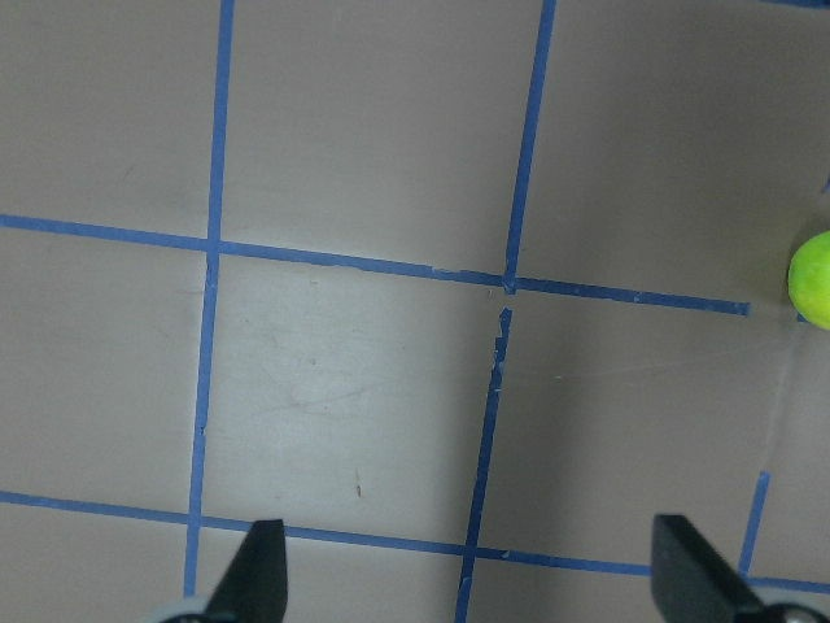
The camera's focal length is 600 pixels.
What is the projected distance from the fingertips to the bright lime-green apple seen at (808, 278) along the approach direction? A rough figure will do. Tell me briefly. Approximately 29 centimeters.
Which horizontal and vertical shift centers the end effector on the bright lime-green apple seen at (808, 278)? A rough figure will do. Tell me briefly. Move the gripper 28 centimeters to the right and 5 centimeters up.
